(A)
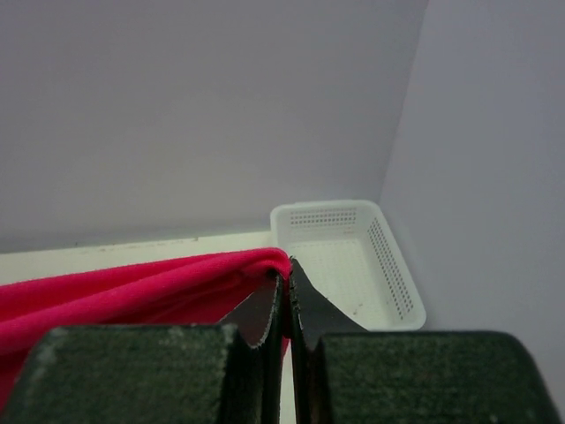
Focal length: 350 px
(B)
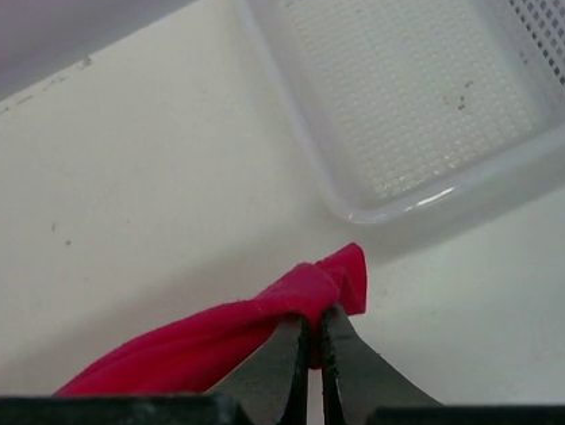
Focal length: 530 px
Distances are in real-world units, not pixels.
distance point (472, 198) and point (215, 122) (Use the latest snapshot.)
That's roughly 282mm.
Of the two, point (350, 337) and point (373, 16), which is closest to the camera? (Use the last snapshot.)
point (350, 337)
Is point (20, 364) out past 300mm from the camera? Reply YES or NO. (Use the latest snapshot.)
YES
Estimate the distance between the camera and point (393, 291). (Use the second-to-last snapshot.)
Approximately 729mm.
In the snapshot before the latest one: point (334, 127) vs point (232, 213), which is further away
Point (232, 213) is the more distant one.
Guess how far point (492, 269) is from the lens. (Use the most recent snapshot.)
Maybe 481mm.
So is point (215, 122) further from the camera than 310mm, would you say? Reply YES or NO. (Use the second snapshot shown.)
YES
